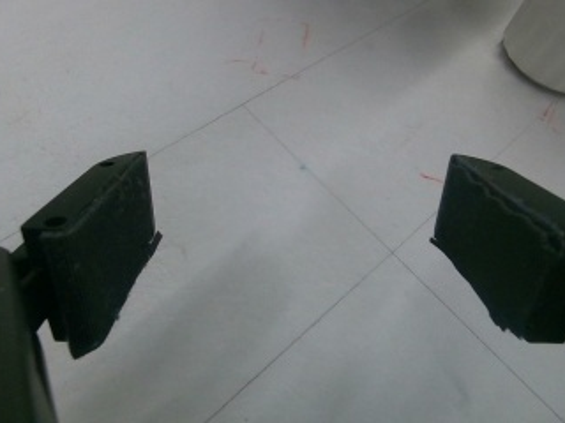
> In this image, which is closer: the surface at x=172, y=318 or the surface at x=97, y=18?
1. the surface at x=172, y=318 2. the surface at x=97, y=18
1. the surface at x=172, y=318
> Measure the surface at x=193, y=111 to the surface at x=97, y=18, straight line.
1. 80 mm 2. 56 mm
1. 80 mm
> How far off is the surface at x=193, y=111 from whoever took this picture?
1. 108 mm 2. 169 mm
2. 169 mm
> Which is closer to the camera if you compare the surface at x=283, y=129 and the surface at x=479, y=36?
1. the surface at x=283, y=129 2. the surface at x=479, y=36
1. the surface at x=283, y=129
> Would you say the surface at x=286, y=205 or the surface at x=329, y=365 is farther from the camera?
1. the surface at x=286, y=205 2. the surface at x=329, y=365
1. the surface at x=286, y=205
